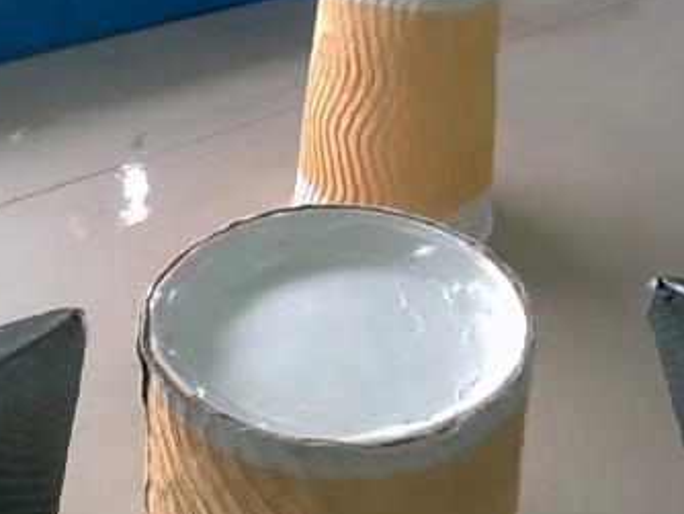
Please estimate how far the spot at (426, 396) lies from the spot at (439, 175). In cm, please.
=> A straight line from the spot at (426, 396) to the spot at (439, 175) would be 14.4 centimetres long.
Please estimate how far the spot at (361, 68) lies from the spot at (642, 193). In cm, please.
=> A straight line from the spot at (361, 68) to the spot at (642, 193) would be 12.2 centimetres long.
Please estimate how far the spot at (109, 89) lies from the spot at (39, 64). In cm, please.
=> A straight line from the spot at (109, 89) to the spot at (39, 64) would be 4.9 centimetres long.
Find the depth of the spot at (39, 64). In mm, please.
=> Looking through the camera, the spot at (39, 64) is about 379 millimetres away.
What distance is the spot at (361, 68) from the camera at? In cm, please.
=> From where the picture was taken, the spot at (361, 68) is about 23.1 centimetres away.
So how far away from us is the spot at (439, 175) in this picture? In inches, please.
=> Relative to the camera, the spot at (439, 175) sits at a depth of 9.5 inches.
